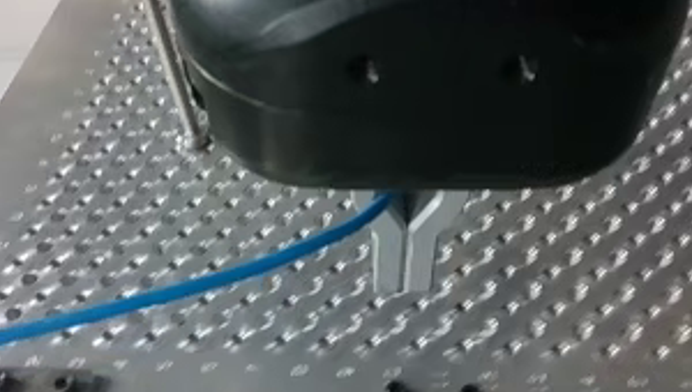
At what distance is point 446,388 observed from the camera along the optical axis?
28.8 cm

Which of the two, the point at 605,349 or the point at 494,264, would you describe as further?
the point at 494,264

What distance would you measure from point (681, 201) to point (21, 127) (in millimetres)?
369

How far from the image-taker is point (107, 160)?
398 millimetres

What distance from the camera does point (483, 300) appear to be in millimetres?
315

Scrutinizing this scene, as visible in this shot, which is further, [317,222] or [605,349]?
[317,222]

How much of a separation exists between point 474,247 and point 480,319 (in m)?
0.040

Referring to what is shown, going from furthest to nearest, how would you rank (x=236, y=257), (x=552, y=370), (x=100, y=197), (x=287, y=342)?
(x=100, y=197), (x=236, y=257), (x=287, y=342), (x=552, y=370)

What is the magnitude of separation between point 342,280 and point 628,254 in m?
0.134

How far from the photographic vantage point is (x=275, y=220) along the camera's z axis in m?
0.358

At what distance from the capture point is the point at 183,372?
0.993 feet

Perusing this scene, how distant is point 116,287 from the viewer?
336 millimetres

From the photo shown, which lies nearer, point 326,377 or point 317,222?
point 326,377

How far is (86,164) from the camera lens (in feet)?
1.319

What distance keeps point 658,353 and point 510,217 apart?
0.092 m

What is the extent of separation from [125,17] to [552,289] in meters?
0.346

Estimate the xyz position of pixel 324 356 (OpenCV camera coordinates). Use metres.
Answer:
(-0.010, 0.070, 0.302)

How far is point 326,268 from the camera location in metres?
0.335

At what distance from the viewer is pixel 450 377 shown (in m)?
0.291

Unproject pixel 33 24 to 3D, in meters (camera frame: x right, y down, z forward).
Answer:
(-0.698, -0.383, 1.598)

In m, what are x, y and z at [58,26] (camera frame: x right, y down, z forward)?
(-0.198, -0.117, 0.494)

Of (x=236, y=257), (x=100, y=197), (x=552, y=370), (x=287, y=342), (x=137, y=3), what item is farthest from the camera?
(x=137, y=3)

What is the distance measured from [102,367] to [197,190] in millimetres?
109
